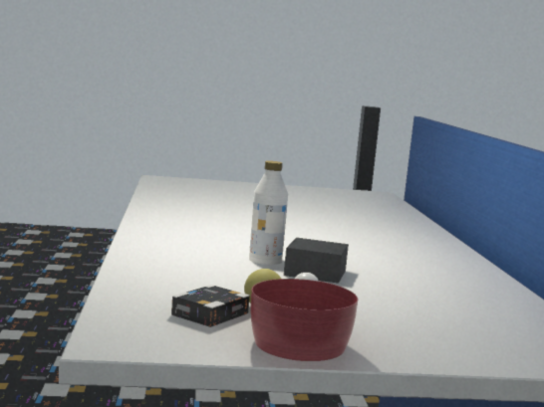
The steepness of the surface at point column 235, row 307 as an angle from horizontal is 90°.
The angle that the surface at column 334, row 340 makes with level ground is 80°.
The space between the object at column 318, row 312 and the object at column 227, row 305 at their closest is 2.1 in.
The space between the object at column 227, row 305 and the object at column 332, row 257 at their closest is 8.2 in.
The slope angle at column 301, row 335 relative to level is 83°.
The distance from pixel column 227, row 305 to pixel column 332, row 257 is 11.2 in.
